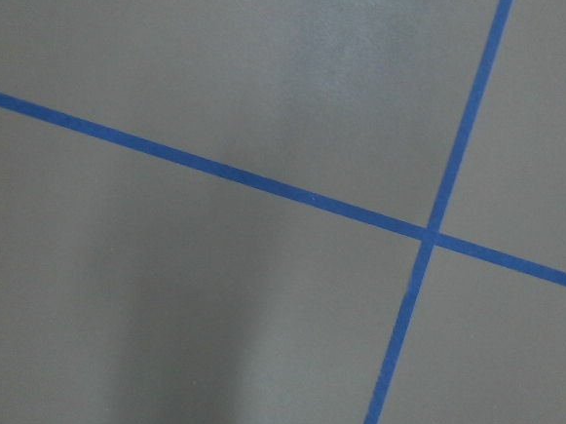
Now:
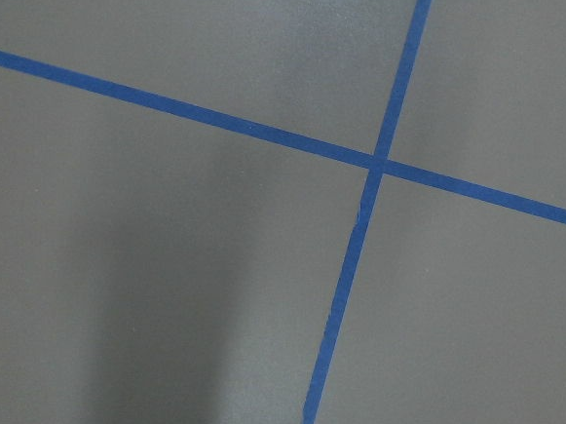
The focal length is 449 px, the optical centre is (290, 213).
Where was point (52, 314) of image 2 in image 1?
[119, 363]
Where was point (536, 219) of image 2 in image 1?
out of view
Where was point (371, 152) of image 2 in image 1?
[424, 225]
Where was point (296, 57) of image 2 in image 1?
[358, 135]
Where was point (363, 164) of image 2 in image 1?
[416, 236]
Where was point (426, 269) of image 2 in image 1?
[471, 336]
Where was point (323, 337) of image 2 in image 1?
[373, 397]
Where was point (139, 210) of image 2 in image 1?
[207, 269]
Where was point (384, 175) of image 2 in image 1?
[435, 247]
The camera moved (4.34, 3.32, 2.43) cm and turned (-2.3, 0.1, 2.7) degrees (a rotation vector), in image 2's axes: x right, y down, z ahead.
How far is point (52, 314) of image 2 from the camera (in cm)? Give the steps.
Match in image 1: (119, 363)
Lens distortion: small
Without the rotation = (119, 363) rotated by (2.3, -0.1, -2.7) degrees = (127, 351)
Parallax in x = 127 - 52 = 75 px
Pixels from centre = 127 - 290 = -163 px
Depth = (focal length * move right - pixels from centre * move ahead) / parallax = (449 * 4.34 - (-163) * 2.43) / 75 = (1948.66 - (-396.09)) / 75 = 2344.75 / 75 = 31.3 cm
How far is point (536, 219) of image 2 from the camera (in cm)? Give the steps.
Match in image 1: out of view, so can't triangulate
Estimated depth ~ 32.0 cm
